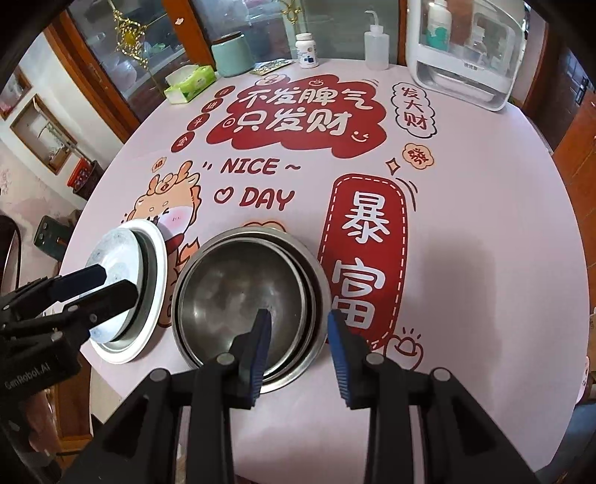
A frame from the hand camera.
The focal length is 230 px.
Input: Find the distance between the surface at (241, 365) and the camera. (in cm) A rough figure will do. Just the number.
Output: 7
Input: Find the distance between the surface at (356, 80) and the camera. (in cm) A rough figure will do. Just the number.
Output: 38
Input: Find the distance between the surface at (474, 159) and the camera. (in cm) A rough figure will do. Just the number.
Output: 26
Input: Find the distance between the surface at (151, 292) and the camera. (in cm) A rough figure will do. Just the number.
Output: 24
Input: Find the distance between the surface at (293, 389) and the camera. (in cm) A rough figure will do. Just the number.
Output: 20
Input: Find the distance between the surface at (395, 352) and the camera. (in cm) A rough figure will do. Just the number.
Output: 19
